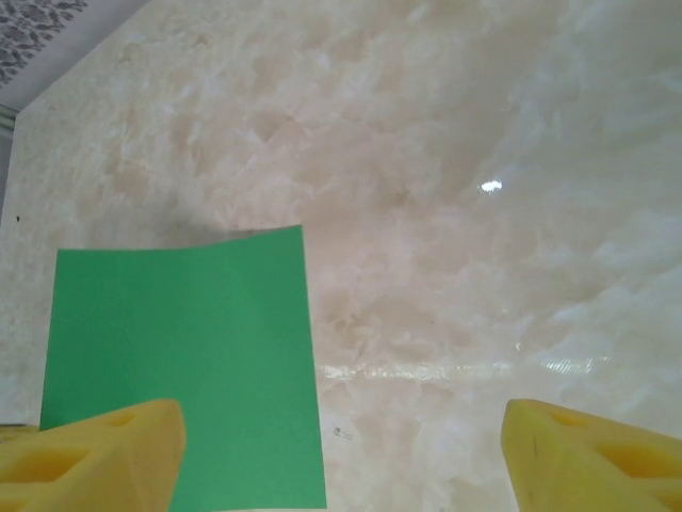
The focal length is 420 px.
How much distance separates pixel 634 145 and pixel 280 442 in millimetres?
276

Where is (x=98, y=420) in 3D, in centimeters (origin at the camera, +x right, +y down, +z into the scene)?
(-4.6, 3.0, 7.9)

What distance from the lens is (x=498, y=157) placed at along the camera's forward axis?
24.6cm

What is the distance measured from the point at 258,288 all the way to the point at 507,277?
0.605ft

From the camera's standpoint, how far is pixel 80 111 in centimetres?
56.3

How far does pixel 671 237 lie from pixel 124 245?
1.496 feet

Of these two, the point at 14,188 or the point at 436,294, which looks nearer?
the point at 436,294

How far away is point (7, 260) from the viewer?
60.2 centimetres

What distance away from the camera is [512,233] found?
0.234 meters

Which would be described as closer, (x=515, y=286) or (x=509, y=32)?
(x=515, y=286)

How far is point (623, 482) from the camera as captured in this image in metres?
0.058

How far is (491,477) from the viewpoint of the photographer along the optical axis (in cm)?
21.6

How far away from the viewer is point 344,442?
0.866 feet

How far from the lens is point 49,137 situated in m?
0.603

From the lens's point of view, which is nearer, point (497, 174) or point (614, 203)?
point (614, 203)

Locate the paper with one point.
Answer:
(180,363)

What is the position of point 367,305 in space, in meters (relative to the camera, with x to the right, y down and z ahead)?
(0.017, 0.029, 0.274)

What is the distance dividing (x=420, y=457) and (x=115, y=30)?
24.73 inches
